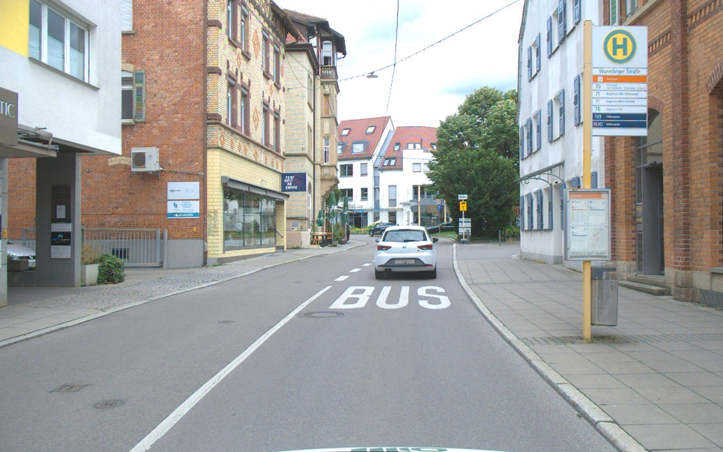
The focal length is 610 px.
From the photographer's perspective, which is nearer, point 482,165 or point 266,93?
point 266,93

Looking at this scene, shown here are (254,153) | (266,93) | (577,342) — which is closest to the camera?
(577,342)

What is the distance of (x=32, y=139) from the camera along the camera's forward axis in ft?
34.8

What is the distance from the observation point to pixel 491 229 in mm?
44338

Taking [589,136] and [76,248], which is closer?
[589,136]

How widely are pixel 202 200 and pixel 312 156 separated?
19.9 metres

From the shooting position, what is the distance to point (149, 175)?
72.8 feet

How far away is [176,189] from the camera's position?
22072 millimetres

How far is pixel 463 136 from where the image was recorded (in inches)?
2237

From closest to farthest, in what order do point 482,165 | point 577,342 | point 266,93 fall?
point 577,342 < point 266,93 < point 482,165

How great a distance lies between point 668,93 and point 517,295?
4.81 m

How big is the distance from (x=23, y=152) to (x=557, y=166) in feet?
46.4

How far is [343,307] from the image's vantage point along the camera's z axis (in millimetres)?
11304

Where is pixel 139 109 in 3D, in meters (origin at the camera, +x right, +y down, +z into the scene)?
(-8.33, -3.92, 22.25)

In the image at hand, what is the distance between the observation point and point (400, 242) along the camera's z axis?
640 inches

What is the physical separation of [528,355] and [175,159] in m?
17.9

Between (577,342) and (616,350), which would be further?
(577,342)

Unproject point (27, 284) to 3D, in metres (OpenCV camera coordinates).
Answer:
(-8.26, 1.43, 14.77)

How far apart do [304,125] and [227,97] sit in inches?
602

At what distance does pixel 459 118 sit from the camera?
58.1 metres

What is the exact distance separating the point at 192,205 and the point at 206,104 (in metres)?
3.49

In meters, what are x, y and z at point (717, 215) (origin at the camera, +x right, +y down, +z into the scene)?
(5.98, -0.11, 10.38)

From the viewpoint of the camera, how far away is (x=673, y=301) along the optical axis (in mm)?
11033
